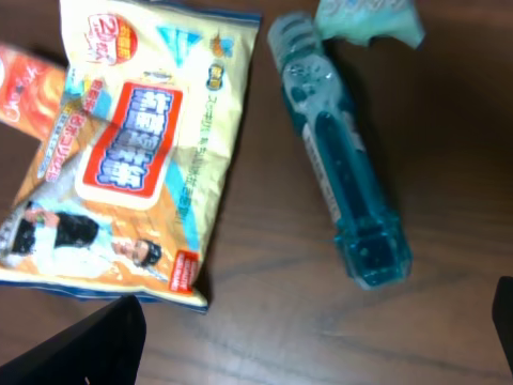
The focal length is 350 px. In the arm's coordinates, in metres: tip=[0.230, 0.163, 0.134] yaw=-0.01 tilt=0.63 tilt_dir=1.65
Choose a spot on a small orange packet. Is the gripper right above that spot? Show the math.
Small orange packet: pixel (17, 92)
Going straight down, the gripper lands at: (321, 283)
Gap right in the image ≈ -0.217 m
Gap up in the image ≈ 0.130 m
Image right, in the arm's axes = (cos(yaw), sin(yaw)) = (cos(-0.01), sin(-0.01)) = (1.000, -0.010)
Image up, in the arm's axes = (-sin(yaw), cos(yaw)) = (0.010, 1.000)
Move = gap right * image right + gap up * image up = -0.217 * (1.000, -0.010) + 0.130 * (0.010, 1.000) = (-0.216, 0.132) m
Goal = tip + move = (0.230, 0.163) + (-0.216, 0.132) = (0.014, 0.295) m
Distance to move = sqrt((-0.216)^2 + 0.132^2) = 0.253 m
Lined up (within 0.02 m)? 0.253 >= 0.02, so no
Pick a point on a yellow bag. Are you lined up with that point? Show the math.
Yellow bag: pixel (103, 236)
Going straight down, the gripper lands at: (321, 283)
Gap right in the image ≈ -0.131 m
Gap up in the image ≈ 0.027 m
Image right, in the arm's axes = (cos(yaw), sin(yaw)) = (cos(-0.01), sin(-0.01)) = (1.000, -0.010)
Image up, in the arm's axes = (-sin(yaw), cos(yaw)) = (0.010, 1.000)
Move = gap right * image right + gap up * image up = -0.131 * (1.000, -0.010) + 0.027 * (0.010, 1.000) = (-0.131, 0.028) m
Goal = tip + move = (0.230, 0.163) + (-0.131, 0.028) = (0.099, 0.191) m
Distance to move = sqrt((-0.131)^2 + 0.028^2) = 0.134 m
Lined up (within 0.02 m)? 0.134 >= 0.02, so no
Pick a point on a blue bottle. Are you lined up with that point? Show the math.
Blue bottle: pixel (371, 242)
Going straight down, the gripper lands at: (321, 283)
Gap right in the image ≈ 0.027 m
Gap up in the image ≈ 0.024 m
Image right, in the arm's axes = (cos(yaw), sin(yaw)) = (cos(-0.01), sin(-0.01)) = (1.000, -0.010)
Image up, in the arm's axes = (-sin(yaw), cos(yaw)) = (0.010, 1.000)
Move = gap right * image right + gap up * image up = 0.027 * (1.000, -0.010) + 0.024 * (0.010, 1.000) = (0.027, 0.024) m
Goal = tip + move = (0.230, 0.163) + (0.027, 0.024) = (0.257, 0.187) m
Distance to move = sqrt(0.027^2 + 0.024^2) = 0.036 m
Lined up (within 0.02 m)? 0.036 >= 0.02, so no
